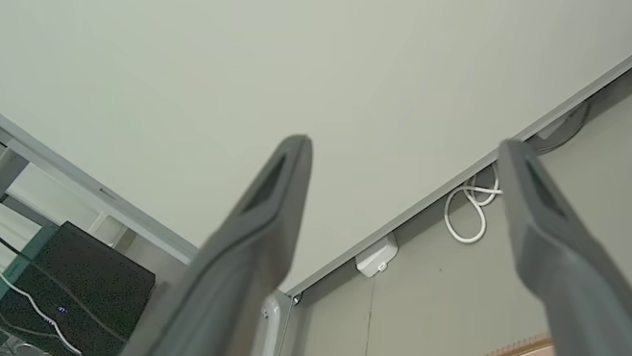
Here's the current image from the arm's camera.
### From where this photo was taken, how far away is point column 46, row 332?
a) 106.6 cm
b) 180.9 cm
b)

### i need the depth for point column 576, row 115
a) 33.5 cm
b) 21.8 cm
c) 78.7 cm
d) 51.3 cm
c)

### Is point column 138, row 267 out past 500 cm from the camera?
a) Yes
b) No
b)

### Which has the larger depth value, point column 395, row 287 or point column 380, row 97?
a) point column 395, row 287
b) point column 380, row 97
a)

### What's the camera's distance to point column 504, row 109?
a) 76.0 cm
b) 49.8 cm
a)

### What depth would a depth sensor at the camera report for point column 594, row 47?
a) 119.9 cm
b) 37.3 cm
c) 66.9 cm
d) 215.0 cm
c)

